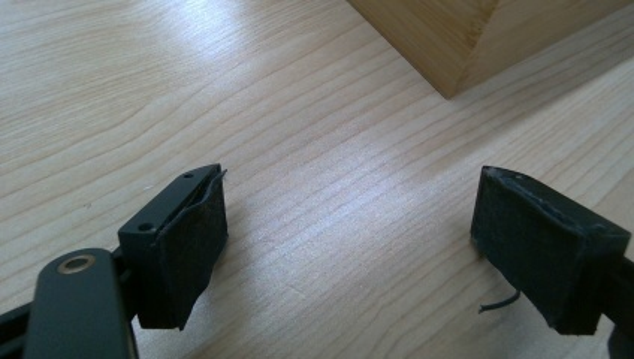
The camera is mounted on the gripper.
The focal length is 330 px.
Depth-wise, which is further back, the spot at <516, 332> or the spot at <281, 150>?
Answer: the spot at <281, 150>
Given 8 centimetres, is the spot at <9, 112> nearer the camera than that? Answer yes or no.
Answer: no
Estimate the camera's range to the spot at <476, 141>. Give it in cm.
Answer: 11.7 centimetres
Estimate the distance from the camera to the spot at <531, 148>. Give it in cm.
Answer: 11.5 centimetres
